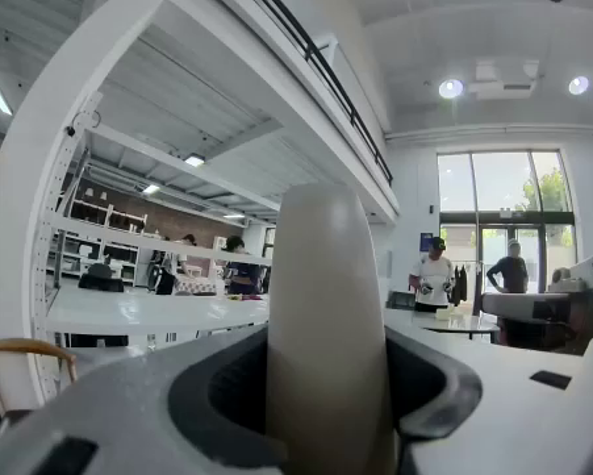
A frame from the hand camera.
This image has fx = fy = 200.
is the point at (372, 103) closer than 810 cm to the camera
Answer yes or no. yes
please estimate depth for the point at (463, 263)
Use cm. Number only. 361.4
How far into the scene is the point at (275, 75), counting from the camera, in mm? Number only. 1236
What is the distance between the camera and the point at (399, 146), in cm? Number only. 477.2
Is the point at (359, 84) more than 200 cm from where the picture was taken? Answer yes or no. yes
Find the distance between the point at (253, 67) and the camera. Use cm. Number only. 107.8
